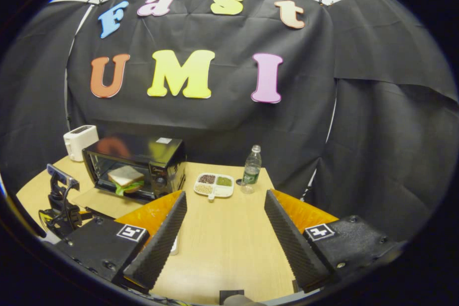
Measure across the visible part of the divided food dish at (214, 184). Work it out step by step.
Real span ~ 15.3 cm
Edge pixels: (194, 184), (233, 189)
Span in pixels = sqrt((233 - 194)**2 + (189 - 184)**2) = 39 px
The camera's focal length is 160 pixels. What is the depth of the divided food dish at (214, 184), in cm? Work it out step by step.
Distance = focal length * real span / span in pixels = 160 * 15.3 / 39 = 62.8 cm
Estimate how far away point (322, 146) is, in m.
0.775
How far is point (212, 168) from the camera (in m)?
0.746
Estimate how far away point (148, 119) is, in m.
0.745
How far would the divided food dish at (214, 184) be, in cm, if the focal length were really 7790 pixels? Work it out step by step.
Distance = focal length * real span / span in pixels = 7790 * 15.3 / 39 = 3056.1 cm
